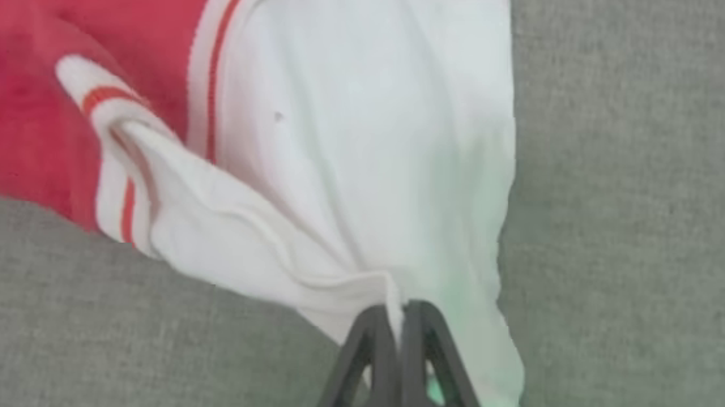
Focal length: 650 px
**what is distance between pixel (613, 9) and the sleeve seen at (357, 120)
I need it in centimeters. No need to be exact. Digits only.**
10

**Less than 5.9 cm from the camera: is that where the sleeve seen at (357, 120) is? Yes or no?**
no

**how far away is pixel (302, 3) from the camera in this shot
I need it in centimeters. No need to be exact. Digits only.**
15

**Is pixel (1, 225) located more distant from the camera compared to pixel (274, 258)? Yes or no?**
yes

**What's the length of the vector from pixel (1, 225) to pixel (609, 90) (centimeters)? No need to be exact. Digits only.**
17

**I want the depth gap: how far behind pixel (119, 105) is pixel (613, 9) (centimeters)? No need to be exact. Digits only.**
4

